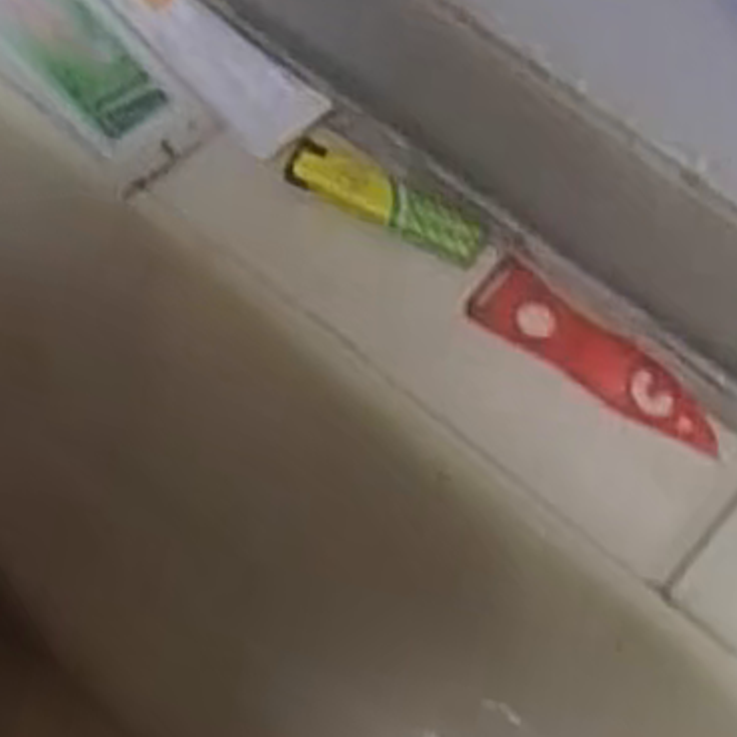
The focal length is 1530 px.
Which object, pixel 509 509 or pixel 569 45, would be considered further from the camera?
pixel 509 509

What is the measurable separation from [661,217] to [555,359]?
2.82 inches

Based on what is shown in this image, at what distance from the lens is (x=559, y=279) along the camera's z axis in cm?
57.0

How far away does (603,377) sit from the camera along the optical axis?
0.57 metres

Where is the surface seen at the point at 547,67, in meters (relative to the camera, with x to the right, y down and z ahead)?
(0.059, -0.099, 0.511)

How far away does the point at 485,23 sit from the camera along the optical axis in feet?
1.69

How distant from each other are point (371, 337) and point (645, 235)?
105 millimetres

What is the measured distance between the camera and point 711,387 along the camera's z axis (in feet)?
1.82

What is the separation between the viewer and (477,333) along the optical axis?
568 millimetres

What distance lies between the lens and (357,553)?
74.2 centimetres

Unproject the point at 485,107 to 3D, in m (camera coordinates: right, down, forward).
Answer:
(0.040, -0.091, 0.539)

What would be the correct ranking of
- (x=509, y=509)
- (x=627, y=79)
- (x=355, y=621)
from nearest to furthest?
1. (x=627, y=79)
2. (x=509, y=509)
3. (x=355, y=621)

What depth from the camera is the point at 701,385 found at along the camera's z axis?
558 mm

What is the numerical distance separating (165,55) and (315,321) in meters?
0.12

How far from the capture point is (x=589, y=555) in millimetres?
538

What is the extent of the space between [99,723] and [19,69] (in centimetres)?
81.0

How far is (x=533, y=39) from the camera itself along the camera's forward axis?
0.51 m

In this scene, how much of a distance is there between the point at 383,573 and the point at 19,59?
0.30 metres

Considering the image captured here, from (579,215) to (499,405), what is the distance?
0.08m

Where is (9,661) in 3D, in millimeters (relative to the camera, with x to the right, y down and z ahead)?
(-301, 246, 1265)

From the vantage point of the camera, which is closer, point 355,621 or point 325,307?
point 325,307

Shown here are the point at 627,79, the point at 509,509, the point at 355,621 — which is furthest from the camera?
the point at 355,621

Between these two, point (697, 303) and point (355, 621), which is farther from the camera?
point (355, 621)
